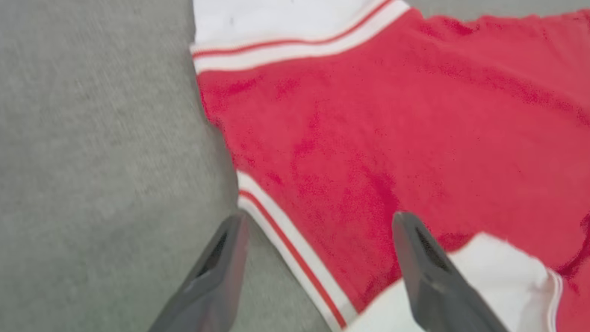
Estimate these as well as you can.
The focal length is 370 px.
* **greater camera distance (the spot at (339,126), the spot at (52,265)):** spot at (339,126)
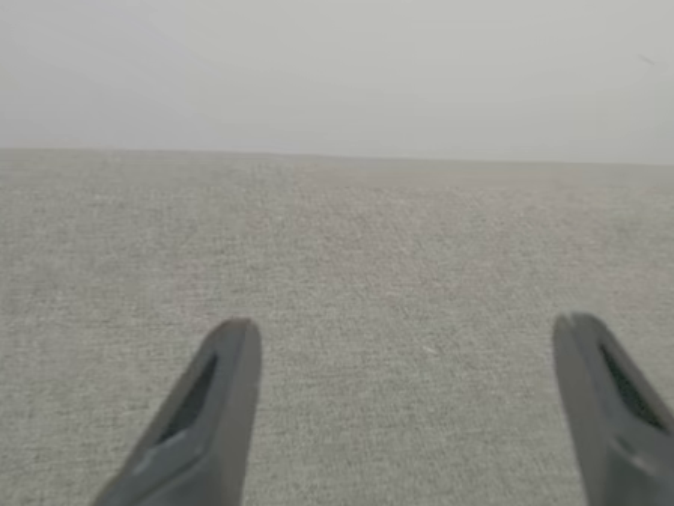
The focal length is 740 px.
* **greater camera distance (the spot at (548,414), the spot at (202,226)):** spot at (202,226)
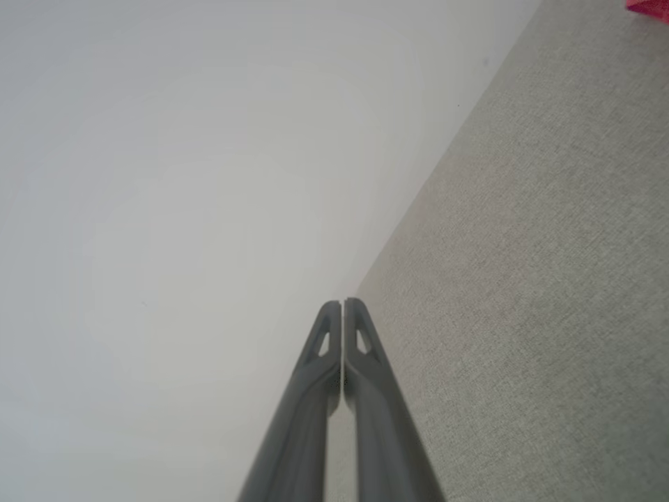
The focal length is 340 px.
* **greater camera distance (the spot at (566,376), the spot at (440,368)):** spot at (440,368)
